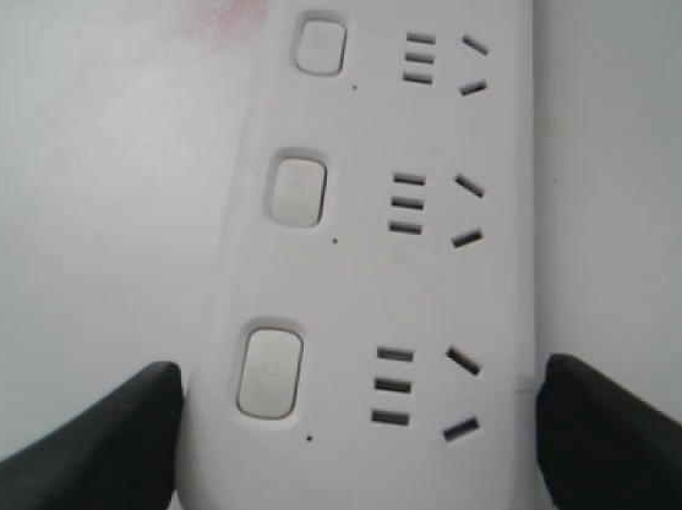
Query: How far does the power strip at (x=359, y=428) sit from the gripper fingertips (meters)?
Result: 0.012 m.
